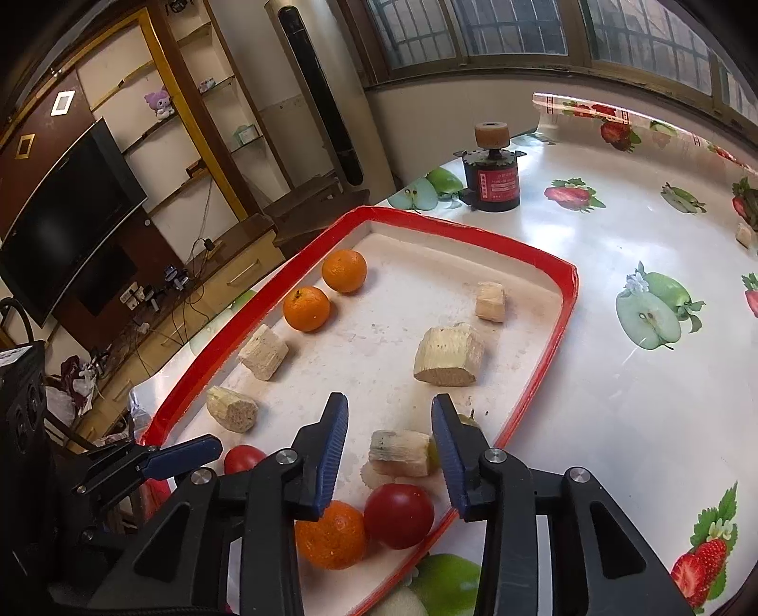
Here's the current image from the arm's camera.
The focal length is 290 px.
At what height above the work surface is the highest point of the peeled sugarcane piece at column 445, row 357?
3.6 centimeters
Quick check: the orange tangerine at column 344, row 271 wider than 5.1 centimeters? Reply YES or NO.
NO
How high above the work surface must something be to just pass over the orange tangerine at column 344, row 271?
4.1 centimeters
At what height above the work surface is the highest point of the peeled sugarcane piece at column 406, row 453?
2.7 centimeters
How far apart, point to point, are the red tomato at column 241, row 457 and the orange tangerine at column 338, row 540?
7.5 centimeters
